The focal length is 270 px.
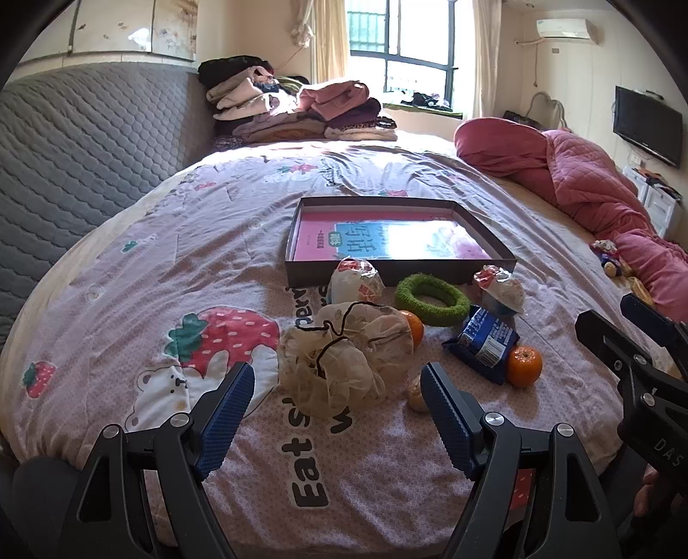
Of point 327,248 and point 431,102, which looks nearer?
point 327,248

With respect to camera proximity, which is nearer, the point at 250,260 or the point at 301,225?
the point at 250,260

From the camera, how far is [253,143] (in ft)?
3.87

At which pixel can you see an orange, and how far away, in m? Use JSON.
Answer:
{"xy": [415, 329], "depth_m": 0.222}

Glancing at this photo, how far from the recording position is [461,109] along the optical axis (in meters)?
2.43

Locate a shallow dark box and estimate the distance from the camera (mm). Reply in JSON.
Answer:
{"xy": [400, 275], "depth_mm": 298}

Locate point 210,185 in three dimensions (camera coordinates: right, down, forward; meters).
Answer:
(-0.344, -0.293, 0.605)

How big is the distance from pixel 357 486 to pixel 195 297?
0.869 feet

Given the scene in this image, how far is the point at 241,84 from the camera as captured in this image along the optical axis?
96.8 cm

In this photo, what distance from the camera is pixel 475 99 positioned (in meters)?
2.04

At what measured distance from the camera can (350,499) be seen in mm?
140

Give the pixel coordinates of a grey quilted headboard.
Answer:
(78, 142)

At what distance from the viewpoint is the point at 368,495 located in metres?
0.14

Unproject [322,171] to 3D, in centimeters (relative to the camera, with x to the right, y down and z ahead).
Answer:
(-4.8, -33.3, 66.0)

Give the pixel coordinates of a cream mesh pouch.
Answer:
[344, 361]

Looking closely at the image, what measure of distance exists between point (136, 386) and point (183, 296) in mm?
133

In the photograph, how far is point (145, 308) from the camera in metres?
0.26

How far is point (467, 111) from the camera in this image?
2.23m

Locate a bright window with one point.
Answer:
[400,43]

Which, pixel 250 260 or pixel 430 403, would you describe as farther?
pixel 250 260

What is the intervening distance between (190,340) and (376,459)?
0.20 meters

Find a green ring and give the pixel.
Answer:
(432, 299)

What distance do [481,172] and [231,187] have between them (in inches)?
33.75
